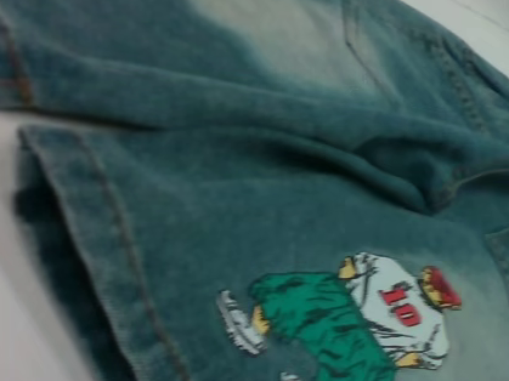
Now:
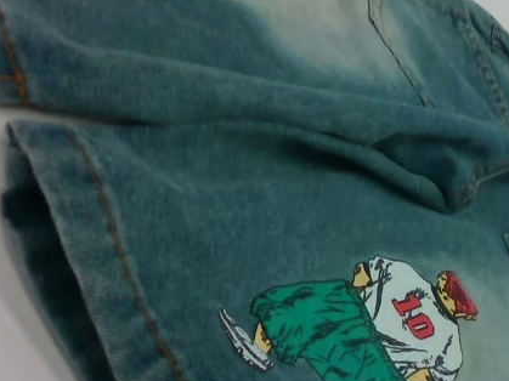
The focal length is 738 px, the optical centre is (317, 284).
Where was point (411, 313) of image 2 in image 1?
[397, 303]
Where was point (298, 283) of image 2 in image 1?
[290, 272]
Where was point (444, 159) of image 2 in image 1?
[422, 163]
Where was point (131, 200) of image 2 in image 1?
[131, 193]
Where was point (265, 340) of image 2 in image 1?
[263, 320]
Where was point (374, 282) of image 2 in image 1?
[361, 274]
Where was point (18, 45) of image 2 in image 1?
[21, 53]
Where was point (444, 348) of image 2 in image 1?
[431, 335]
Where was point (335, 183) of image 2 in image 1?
[320, 185]
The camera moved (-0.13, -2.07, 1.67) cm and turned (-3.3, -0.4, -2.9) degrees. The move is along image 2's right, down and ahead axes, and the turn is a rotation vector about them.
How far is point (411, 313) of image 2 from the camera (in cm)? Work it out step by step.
Match in image 1: (397, 303)
Lens distortion: small
With the camera's turn undone = (397, 303) rotated by (3.3, 0.4, 2.9) degrees = (402, 265)
Parallax in y = 265 - 313 = -48 px
Pixels from centre = 265 - 284 = -19 px
Depth = (focal length * move down - pixels from centre * move ahead) / parallax = (738 * (-2.07) - (-19) * 1.67) / (-48) = (-1527.66 - (-31.73)) / (-48) = -1495.93 / (-48) = 31.2 cm
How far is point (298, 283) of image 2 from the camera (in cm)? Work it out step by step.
Match in image 1: (290, 272)
Lens distortion: small
With the camera's turn undone = (290, 272) rotated by (3.3, 0.4, 2.9) degrees = (297, 228)
Parallax in y = 228 - 283 = -55 px
Pixels from centre = 228 - 284 = -56 px
Depth = (focal length * move down - pixels from centre * move ahead) / parallax = (738 * (-2.07) - (-56) * 1.67) / (-55) = (-1527.66 - (-93.52)) / (-55) = -1434.14 / (-55) = 26.1 cm
